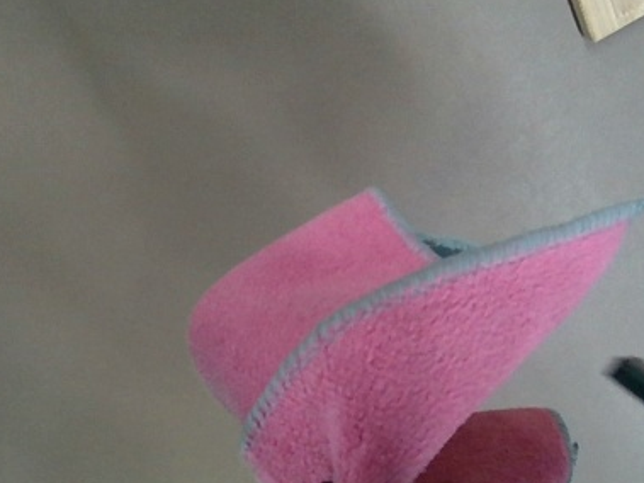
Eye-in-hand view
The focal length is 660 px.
How far back from the lens is the spot at pixel <50, 208>?
Answer: ~47.5 centimetres
How far back from the lens is the spot at pixel <634, 245>?
Answer: ~50.2 centimetres
How far back from the lens is the spot at pixel <131, 109>?
Answer: ~45.0 centimetres
How far back from the lens is the spot at pixel <233, 182>?
Answer: ~47.1 centimetres
How far back from the lens is the spot at pixel <461, 420>?
Answer: ~15.6 centimetres
How far back from the lens is the spot at pixel <67, 426>?
Answer: ~54.7 centimetres
Need depth of the spot at pixel <418, 89> from the camera.
Answer: ~44.9 centimetres
